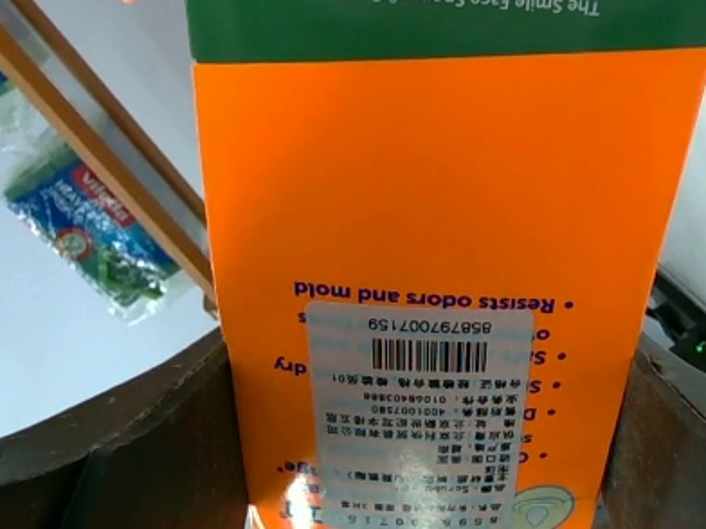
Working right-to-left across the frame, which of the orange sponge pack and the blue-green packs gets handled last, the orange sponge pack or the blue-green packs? the blue-green packs
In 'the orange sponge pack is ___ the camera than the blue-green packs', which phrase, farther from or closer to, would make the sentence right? closer to
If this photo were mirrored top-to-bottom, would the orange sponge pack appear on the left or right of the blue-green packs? right
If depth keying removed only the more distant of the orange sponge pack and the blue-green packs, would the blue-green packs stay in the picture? no
